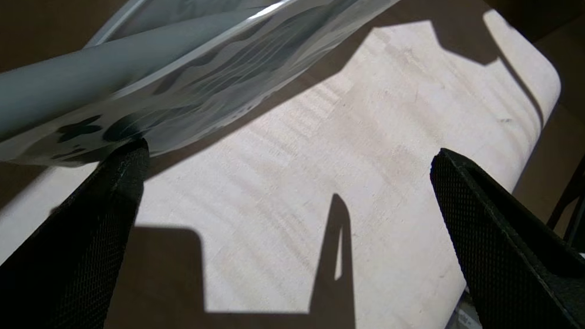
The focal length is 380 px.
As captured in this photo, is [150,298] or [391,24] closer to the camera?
[150,298]

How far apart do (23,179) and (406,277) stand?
0.184 m

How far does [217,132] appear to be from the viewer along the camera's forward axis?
0.182 meters

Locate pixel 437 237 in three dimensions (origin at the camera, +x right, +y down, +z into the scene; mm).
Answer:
(78, 40, 213)

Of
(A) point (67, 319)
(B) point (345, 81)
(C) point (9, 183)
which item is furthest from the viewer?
(B) point (345, 81)

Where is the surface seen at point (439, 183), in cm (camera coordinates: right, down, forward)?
(4.4, 0.6, 11.9)

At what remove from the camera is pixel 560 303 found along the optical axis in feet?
0.234

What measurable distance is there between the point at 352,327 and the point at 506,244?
11.5 cm

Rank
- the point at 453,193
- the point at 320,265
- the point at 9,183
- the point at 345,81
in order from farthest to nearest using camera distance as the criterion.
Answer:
the point at 345,81 → the point at 320,265 → the point at 9,183 → the point at 453,193

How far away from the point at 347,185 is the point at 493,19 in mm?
173

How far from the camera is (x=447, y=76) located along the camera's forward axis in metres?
0.247

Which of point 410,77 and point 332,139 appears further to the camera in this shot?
point 410,77

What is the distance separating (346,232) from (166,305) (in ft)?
0.301

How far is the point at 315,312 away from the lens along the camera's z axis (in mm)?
178

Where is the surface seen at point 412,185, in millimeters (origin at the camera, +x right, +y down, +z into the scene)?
(65, 11, 216)

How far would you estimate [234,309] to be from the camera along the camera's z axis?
165 mm

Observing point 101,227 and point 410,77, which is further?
point 410,77

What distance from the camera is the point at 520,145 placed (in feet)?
0.841

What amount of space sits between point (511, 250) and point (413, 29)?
0.648ft

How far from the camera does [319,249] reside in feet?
0.612

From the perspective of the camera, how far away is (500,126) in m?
0.253

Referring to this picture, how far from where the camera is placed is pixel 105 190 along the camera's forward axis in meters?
0.089

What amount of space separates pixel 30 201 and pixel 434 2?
10.35 inches
